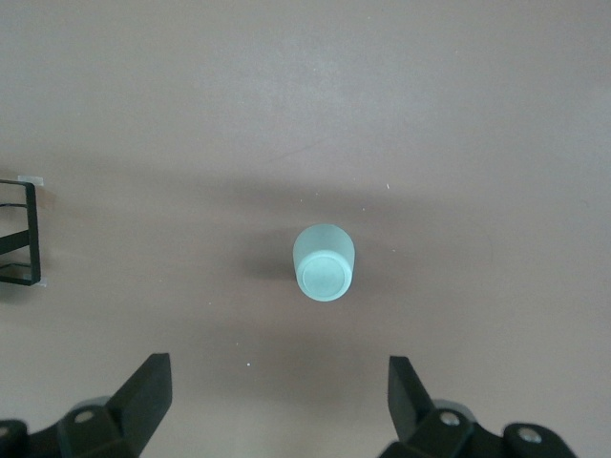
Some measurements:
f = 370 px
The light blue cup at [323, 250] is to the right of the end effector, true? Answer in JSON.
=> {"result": true}
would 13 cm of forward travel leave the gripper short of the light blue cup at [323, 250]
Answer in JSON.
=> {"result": true}
